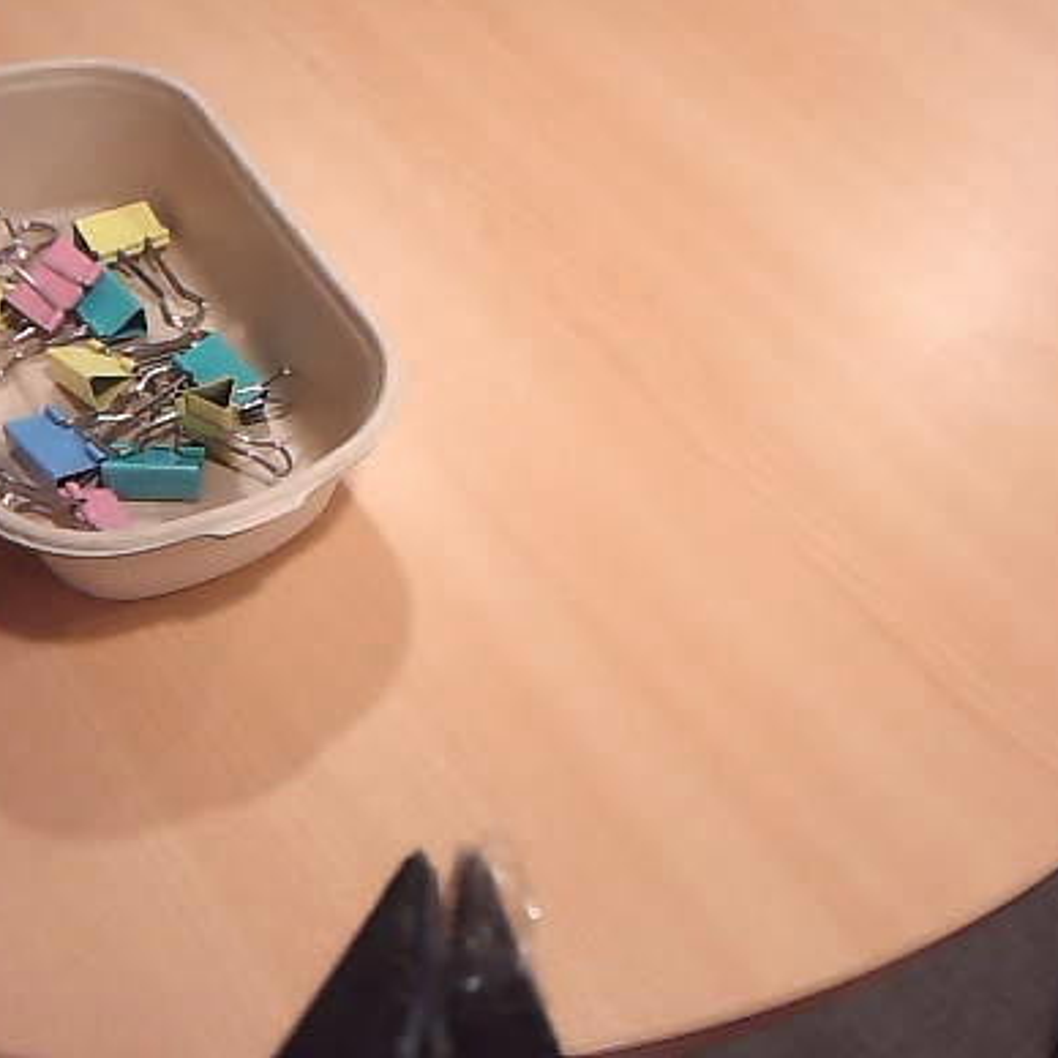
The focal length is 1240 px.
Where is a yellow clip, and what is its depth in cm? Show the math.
Position in the image: (115, 233)
Edges: (85, 242), (159, 222)
Apparent size = √((159 - 85)² + (242 - 222)²) = 77 px
Real size ≈ 2.4 cm
Depth = focal length × real size / apparent size = 1240 × 2.4 / 77 = 38.6 cm
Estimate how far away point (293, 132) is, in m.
0.47
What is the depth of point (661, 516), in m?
0.37
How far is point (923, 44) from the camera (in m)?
0.59
